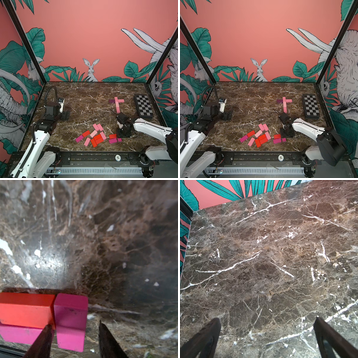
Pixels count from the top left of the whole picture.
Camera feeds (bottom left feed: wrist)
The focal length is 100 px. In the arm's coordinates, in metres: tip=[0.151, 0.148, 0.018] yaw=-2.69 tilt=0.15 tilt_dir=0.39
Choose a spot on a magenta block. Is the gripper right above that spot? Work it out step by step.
Magenta block: at (70, 315)
Spot straight below the gripper: (75, 328)
Error right in the picture: about -0.003 m
Error up in the picture: about 0.019 m
Picture right, in the arm's axes = (cos(yaw), sin(yaw)) = (cos(-2.69), sin(-2.69)) = (-0.900, -0.436)
Picture up, in the arm's axes = (-sin(yaw), cos(yaw)) = (0.436, -0.900)
Move = error right * picture right + error up * picture up = -0.003 * (-0.900, -0.436) + 0.019 * (0.436, -0.900) = (0.011, -0.016) m
Goal = tip + move = (0.151, 0.148) + (0.011, -0.016) = (0.162, 0.132) m
Length of the move = sqrt(0.011^2 + (-0.016)^2) = 0.019 m
Lined up (within 0.02 m)? 0.019 < 0.02, so yes
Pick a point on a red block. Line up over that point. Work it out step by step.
Red block: at (24, 309)
Spot straight below the gripper: (75, 328)
Error right in the picture: about -0.045 m
Error up in the picture: about 0.019 m
Picture right, in the arm's axes = (cos(yaw), sin(yaw)) = (cos(-2.69), sin(-2.69)) = (-0.900, -0.436)
Picture up, in the arm's axes = (-sin(yaw), cos(yaw)) = (0.436, -0.900)
Move = error right * picture right + error up * picture up = -0.045 * (-0.900, -0.436) + 0.019 * (0.436, -0.900) = (0.049, 0.003) m
Goal = tip + move = (0.151, 0.148) + (0.049, 0.003) = (0.200, 0.151) m
Length of the move = sqrt(0.049^2 + 0.003^2) = 0.049 m
Lined up to begin with (within 0.02 m)? 0.049 >= 0.02, so no
